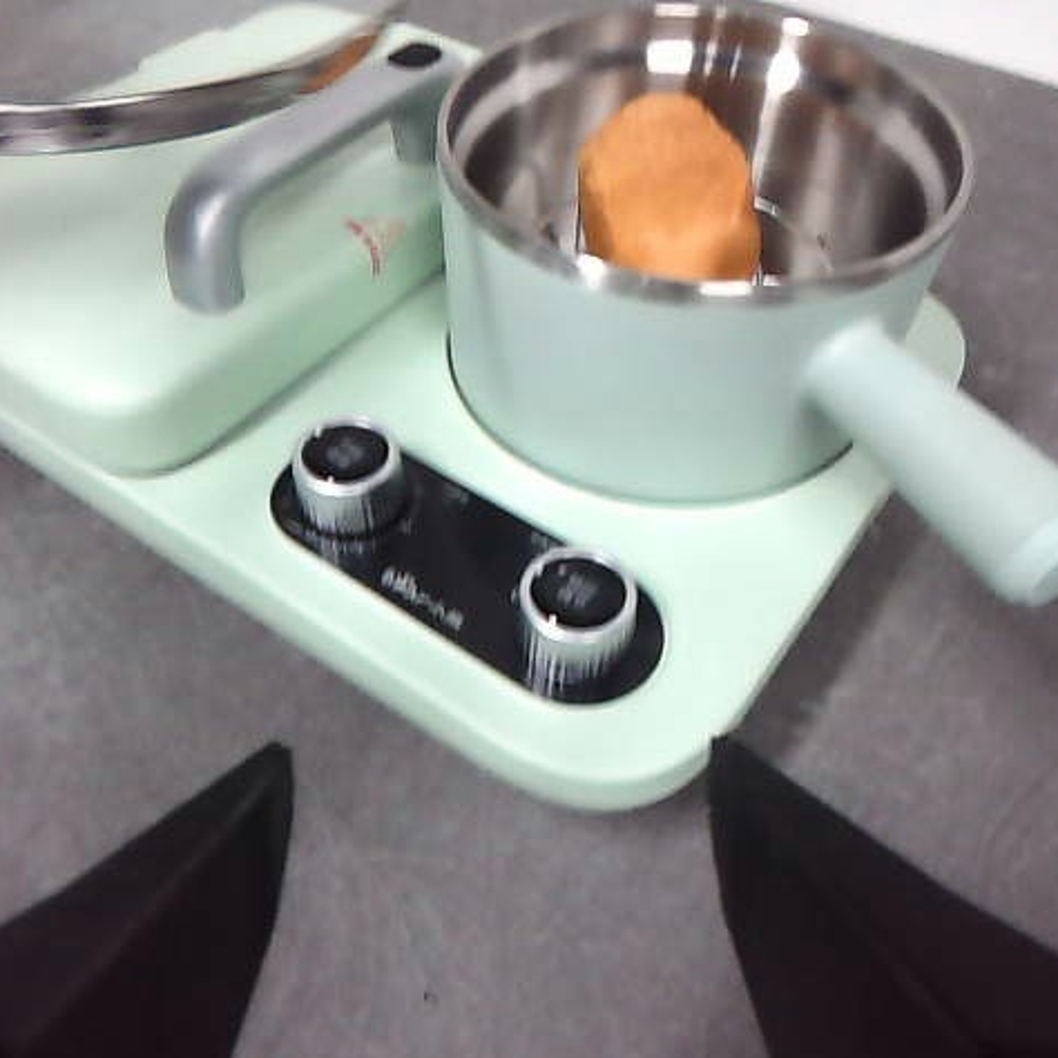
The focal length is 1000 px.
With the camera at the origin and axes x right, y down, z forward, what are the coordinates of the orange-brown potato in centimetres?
(5.0, -9.6, 29.2)
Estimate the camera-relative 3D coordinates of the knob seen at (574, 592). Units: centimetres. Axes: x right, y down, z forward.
(2.2, 1.6, 27.7)
